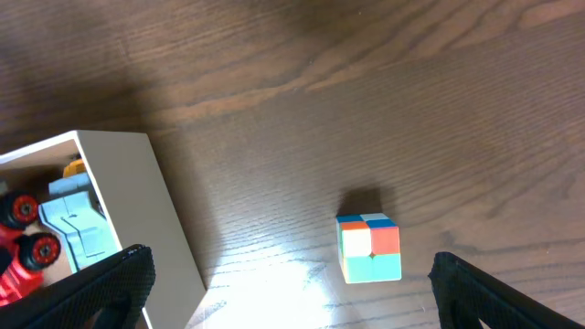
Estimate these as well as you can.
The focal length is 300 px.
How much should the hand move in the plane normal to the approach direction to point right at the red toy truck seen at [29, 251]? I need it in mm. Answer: left: 237 mm / down: 113 mm
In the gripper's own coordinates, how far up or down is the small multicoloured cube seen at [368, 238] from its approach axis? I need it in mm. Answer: down: 98 mm
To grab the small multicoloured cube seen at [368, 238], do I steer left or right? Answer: right
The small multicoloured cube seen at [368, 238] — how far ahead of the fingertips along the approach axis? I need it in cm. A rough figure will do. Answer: 14 cm
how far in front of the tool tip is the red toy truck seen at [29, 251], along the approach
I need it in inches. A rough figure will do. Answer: 5 in
